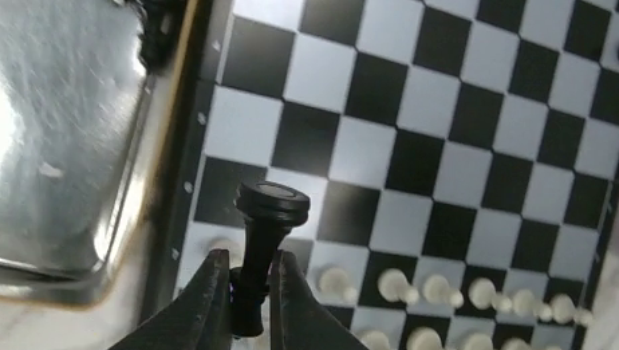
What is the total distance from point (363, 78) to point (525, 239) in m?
0.14

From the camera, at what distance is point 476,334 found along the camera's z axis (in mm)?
334

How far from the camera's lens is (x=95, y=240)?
10.37 inches

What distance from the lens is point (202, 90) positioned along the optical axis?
0.26 metres

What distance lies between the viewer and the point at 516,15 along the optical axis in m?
0.32

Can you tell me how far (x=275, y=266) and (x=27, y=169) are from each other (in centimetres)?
16.8

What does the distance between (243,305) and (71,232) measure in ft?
0.60

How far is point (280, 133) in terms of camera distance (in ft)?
0.91

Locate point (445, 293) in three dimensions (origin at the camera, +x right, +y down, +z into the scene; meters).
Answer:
(0.075, 0.065, 0.323)

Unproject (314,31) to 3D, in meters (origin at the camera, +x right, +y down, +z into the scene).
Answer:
(0.002, -0.068, 0.278)

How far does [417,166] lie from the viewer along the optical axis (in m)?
0.31

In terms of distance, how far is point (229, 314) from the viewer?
0.10m

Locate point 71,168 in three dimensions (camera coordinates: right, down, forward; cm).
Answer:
(-10.7, -0.3, 25.5)

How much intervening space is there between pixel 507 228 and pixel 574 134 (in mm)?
70

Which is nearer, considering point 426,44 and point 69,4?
point 69,4

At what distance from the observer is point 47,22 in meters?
0.24

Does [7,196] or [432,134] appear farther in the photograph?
[432,134]

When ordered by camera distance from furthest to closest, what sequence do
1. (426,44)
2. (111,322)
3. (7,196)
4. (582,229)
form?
(582,229)
(426,44)
(111,322)
(7,196)

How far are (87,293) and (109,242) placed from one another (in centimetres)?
2.7

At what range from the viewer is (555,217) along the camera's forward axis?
13.82 inches

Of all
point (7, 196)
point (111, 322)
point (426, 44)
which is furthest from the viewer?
point (426, 44)

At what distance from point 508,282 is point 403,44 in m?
0.15
